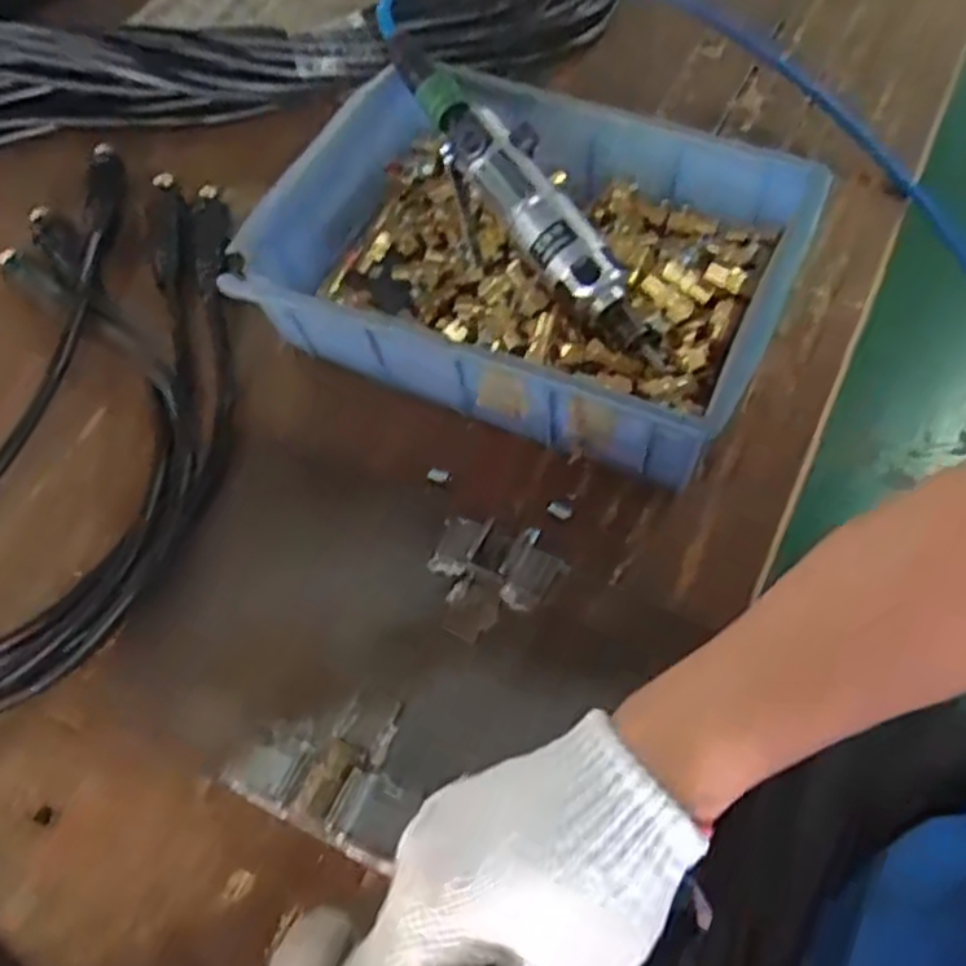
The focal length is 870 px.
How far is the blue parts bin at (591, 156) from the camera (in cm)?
52.4
